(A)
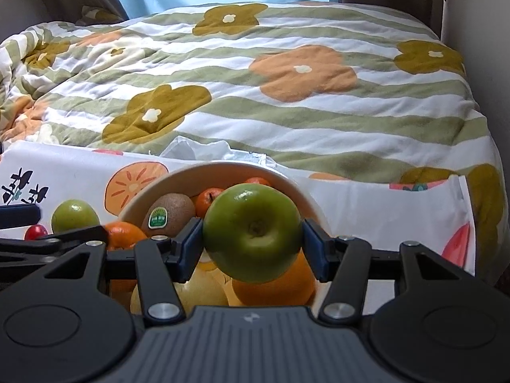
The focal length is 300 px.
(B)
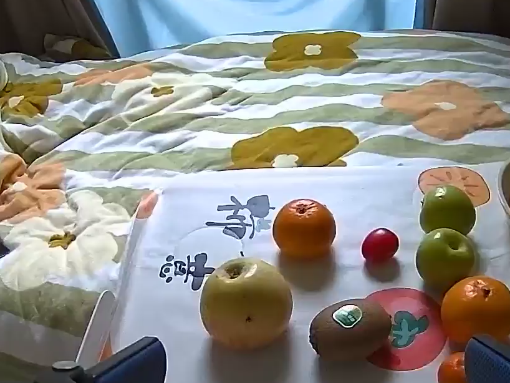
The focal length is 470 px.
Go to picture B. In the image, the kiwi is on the right.
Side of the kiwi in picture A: left.
